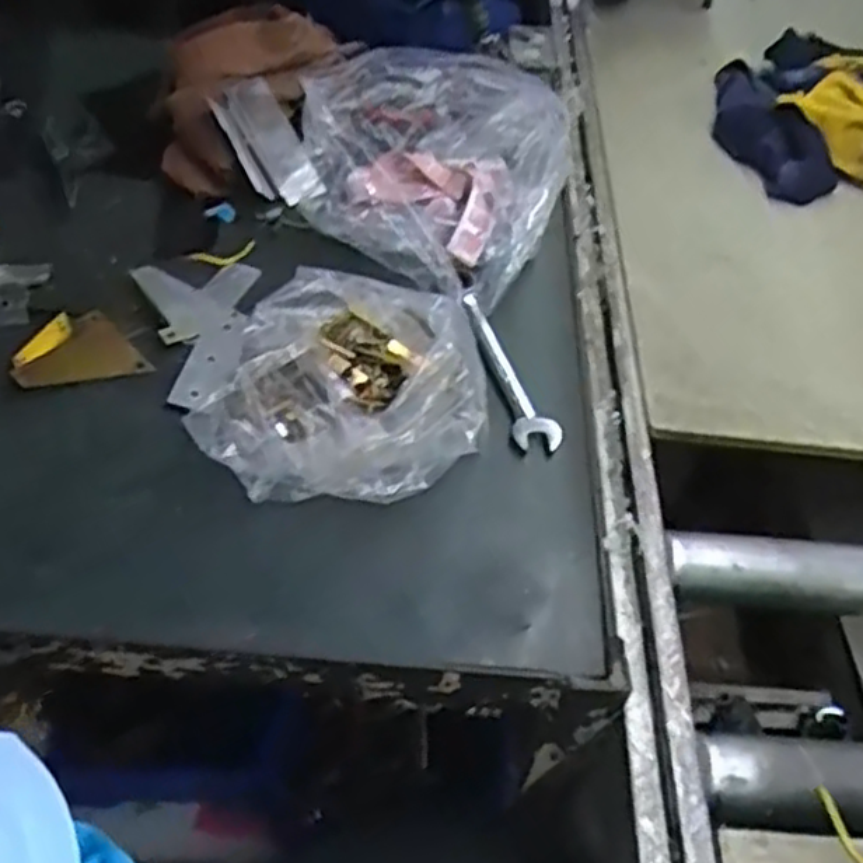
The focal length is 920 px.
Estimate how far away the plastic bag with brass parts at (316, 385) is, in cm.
61.9
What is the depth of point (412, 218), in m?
0.712
